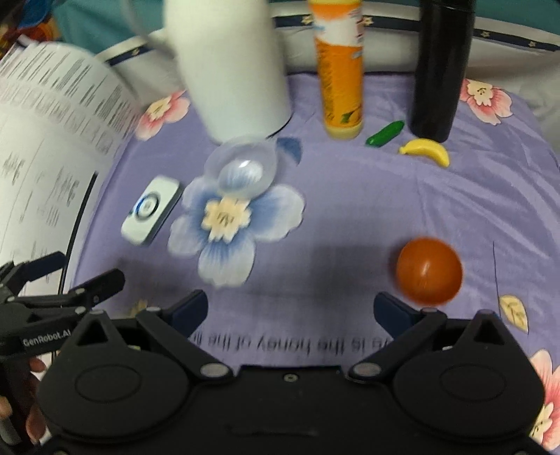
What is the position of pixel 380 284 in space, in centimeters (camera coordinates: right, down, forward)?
(8.8, 5.1, 23.8)

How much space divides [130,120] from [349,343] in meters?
0.575

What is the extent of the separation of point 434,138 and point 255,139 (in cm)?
25.5

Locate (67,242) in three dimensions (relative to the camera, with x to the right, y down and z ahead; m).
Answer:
(-0.373, 0.018, 0.318)

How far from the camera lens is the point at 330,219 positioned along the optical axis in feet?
0.926

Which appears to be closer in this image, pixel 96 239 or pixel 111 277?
pixel 111 277

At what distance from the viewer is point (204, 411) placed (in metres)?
0.042

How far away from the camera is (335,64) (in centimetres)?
23.6

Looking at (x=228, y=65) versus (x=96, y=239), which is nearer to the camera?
(x=228, y=65)

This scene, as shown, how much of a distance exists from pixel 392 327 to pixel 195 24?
32.3cm

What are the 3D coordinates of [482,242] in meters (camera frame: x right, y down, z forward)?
(0.217, 0.012, 0.233)

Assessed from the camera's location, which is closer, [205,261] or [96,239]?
[205,261]

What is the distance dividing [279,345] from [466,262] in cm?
20.9

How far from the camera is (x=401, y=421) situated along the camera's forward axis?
3.8 cm

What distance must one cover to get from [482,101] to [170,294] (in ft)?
1.911

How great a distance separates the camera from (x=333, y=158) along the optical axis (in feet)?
1.051

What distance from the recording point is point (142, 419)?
0.034m

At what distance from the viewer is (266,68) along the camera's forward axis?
0.927ft

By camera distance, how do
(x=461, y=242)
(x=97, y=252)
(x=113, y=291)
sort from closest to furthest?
(x=113, y=291) < (x=461, y=242) < (x=97, y=252)

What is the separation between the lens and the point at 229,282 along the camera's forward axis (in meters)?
0.266

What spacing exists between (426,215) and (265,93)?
252 millimetres

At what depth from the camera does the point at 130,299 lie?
10.86 inches

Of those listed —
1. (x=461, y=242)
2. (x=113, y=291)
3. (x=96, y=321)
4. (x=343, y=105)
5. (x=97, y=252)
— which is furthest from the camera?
(x=97, y=252)
